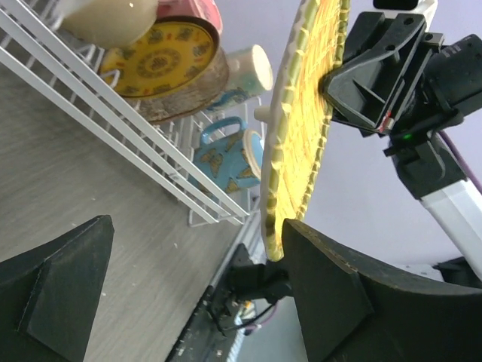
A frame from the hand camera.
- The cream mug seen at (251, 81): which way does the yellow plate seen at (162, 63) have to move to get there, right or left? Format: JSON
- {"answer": "right"}
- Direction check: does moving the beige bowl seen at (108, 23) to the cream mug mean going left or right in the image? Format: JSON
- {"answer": "right"}
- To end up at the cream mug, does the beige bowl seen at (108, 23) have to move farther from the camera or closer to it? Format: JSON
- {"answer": "farther"}
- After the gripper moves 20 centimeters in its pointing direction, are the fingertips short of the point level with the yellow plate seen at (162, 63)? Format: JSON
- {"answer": true}
